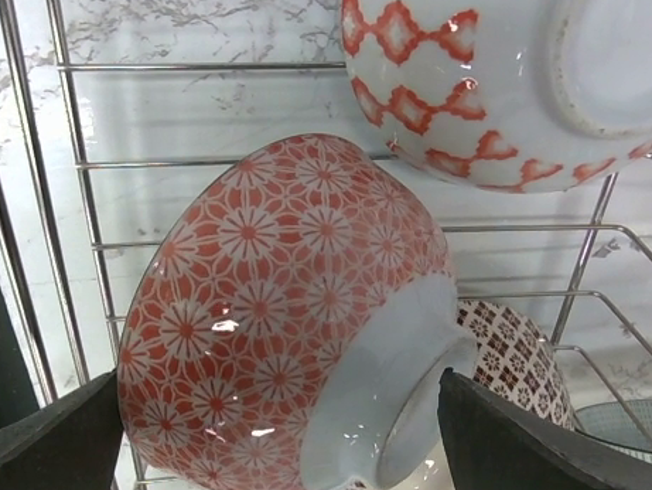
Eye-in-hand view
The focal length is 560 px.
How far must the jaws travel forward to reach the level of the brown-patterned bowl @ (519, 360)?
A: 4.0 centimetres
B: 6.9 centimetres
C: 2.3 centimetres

A

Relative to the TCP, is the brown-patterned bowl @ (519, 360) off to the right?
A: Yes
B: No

A

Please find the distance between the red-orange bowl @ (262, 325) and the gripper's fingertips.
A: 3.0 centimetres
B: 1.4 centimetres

A

